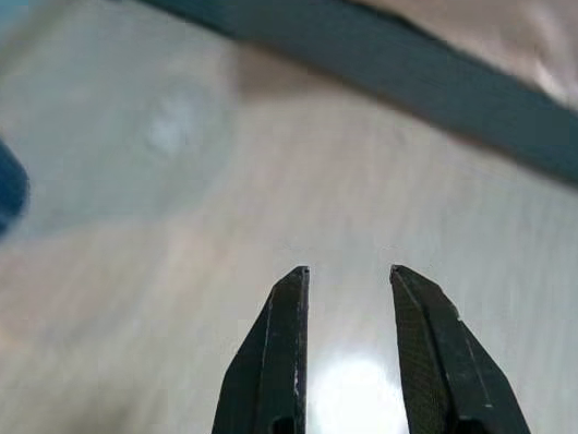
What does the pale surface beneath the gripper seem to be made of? Wood or a wood-look laminate
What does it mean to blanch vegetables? Boil briefly, then cool in ice water
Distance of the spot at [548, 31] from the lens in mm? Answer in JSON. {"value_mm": 600}
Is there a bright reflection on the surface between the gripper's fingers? Yes, a bright white glare shows on the surface between them.
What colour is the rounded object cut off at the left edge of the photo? Dark blue
